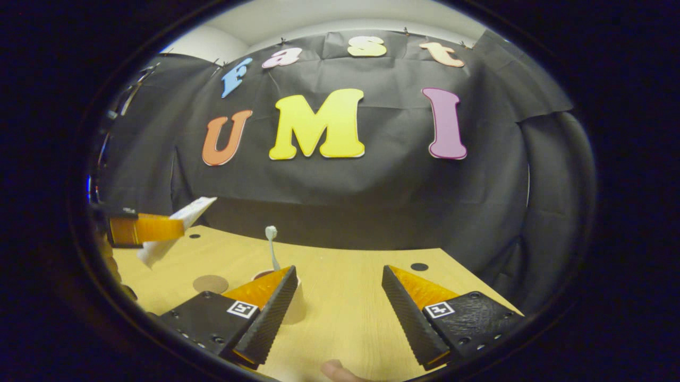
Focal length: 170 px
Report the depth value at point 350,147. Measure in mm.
528 mm
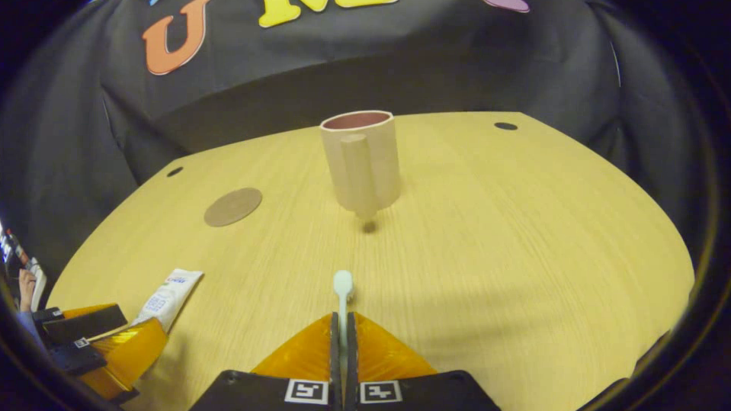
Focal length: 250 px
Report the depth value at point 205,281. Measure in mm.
203 mm
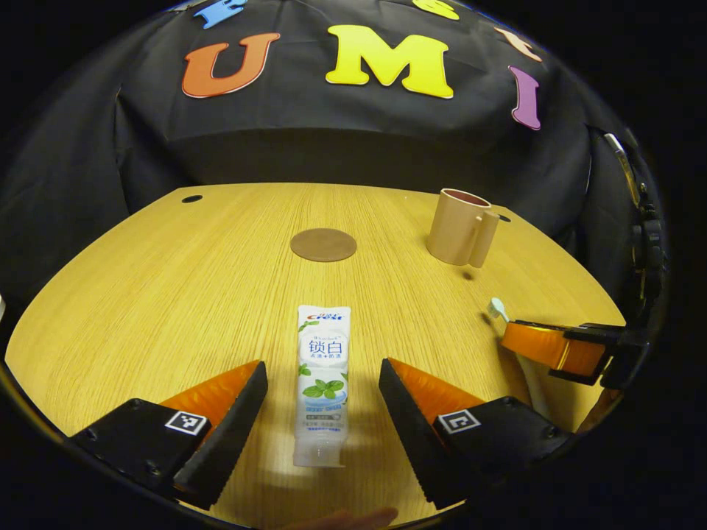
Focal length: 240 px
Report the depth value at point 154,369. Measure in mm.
123 mm
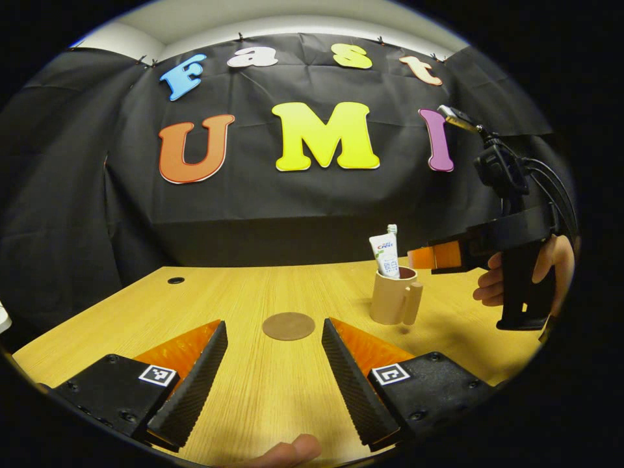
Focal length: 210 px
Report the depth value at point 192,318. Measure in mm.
306 mm
